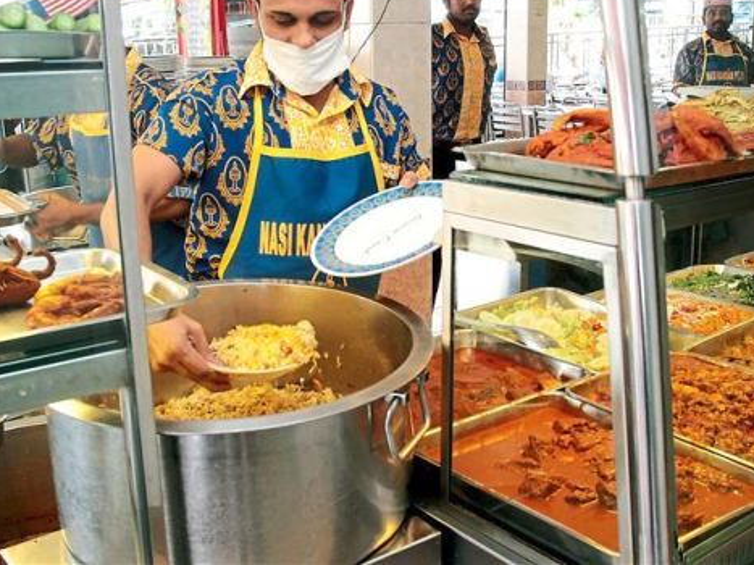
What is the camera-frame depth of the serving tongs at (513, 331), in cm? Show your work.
Opposite edges: (459, 315), (557, 347)
Real span across the view ≈ 18.8 cm
Span in the image = √((557 − 459)² + (347 − 315)²) = 103 px
Focal length ≈ 900 px
Distance from the camera = focal length × real span ÷ span in the image = 900 × 18.8 ÷ 103 = 164.3 cm
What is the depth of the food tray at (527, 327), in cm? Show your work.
Opposite edges: (458, 313), (608, 368)
Real span across the view ≈ 27.6 cm
Span in the image = √((608 − 458)² + (368 − 313)²) = 160 px
Distance from the camera = focal length × real span ÷ span in the image = 900 × 27.6 ÷ 160 = 155.2 cm
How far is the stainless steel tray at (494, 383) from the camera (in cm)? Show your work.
Opposite edges: (432, 425), (583, 373)
Real span across the view ≈ 29.1 cm
Span in the image = √((583 − 432)² + (425 − 373)²) = 160 px
Distance from the camera = focal length × real span ÷ span in the image = 900 × 29.1 ÷ 160 = 163.7 cm
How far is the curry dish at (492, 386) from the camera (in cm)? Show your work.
Opposite edges: (431, 411), (558, 378)
Real span across the view ≈ 23.3 cm
Span in the image = √((558 − 431)² + (411 − 378)²) = 131 px
Distance from the camera = focal length × real span ÷ span in the image = 900 × 23.3 ÷ 131 = 160.1 cm
